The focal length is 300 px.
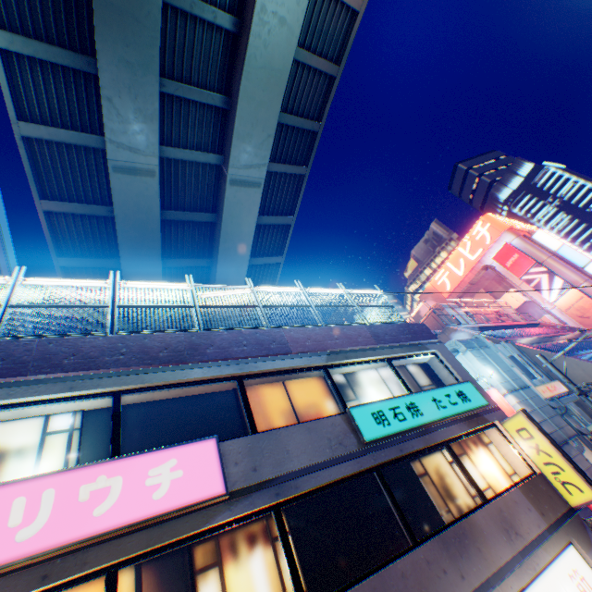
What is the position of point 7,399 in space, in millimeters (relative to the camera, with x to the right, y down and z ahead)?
(-5339, 1911, 5484)

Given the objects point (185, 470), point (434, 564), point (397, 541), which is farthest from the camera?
point (397, 541)

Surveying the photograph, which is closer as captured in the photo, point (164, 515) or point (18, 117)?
point (164, 515)

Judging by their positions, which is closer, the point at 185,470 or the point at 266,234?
the point at 185,470

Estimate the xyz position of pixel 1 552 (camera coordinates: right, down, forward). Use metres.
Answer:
(-3.99, 3.48, 4.01)

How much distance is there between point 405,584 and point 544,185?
104924 mm

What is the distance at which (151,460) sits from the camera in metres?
5.43

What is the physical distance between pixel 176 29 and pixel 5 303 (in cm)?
1283

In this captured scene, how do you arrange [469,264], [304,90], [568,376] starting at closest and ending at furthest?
1. [304,90]
2. [568,376]
3. [469,264]

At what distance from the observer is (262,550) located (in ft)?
18.5

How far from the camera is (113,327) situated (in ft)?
72.0

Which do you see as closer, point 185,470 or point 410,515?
point 185,470

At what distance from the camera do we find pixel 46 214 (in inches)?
609

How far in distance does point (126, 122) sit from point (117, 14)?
3.50m

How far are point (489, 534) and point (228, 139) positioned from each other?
17.9 metres

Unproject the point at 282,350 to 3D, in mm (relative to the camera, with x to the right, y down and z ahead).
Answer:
(-400, 1612, 8820)

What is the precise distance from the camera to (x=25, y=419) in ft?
19.2

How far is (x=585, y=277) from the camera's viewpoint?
33.3 meters

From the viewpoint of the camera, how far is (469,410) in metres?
9.66

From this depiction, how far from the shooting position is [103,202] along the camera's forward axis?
1599 cm

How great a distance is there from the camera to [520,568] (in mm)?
6477

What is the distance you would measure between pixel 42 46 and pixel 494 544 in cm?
2127

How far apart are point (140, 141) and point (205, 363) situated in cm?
1147
